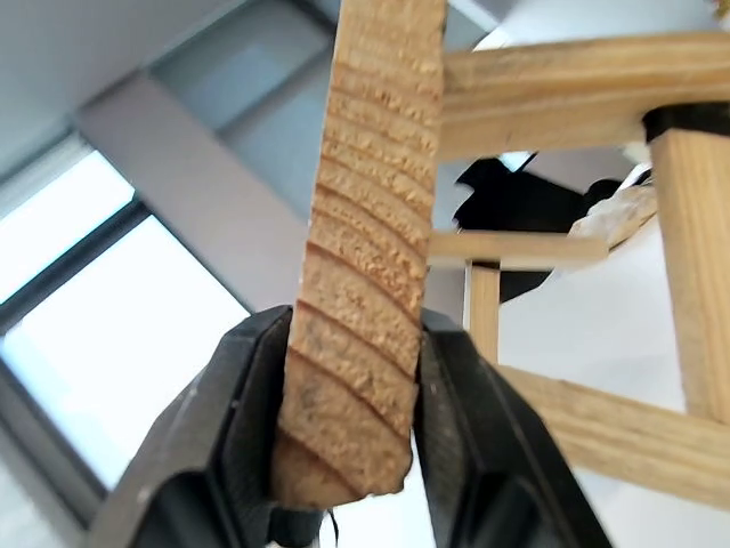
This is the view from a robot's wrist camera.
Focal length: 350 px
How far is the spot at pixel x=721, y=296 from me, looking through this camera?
4.0 in

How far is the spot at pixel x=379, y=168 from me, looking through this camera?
3.5 in

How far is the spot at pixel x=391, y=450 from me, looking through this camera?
2.7 in

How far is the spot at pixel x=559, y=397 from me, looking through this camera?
4.0 in

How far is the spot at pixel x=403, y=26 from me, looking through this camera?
3.8 in

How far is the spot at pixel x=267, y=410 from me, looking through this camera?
2.7 in

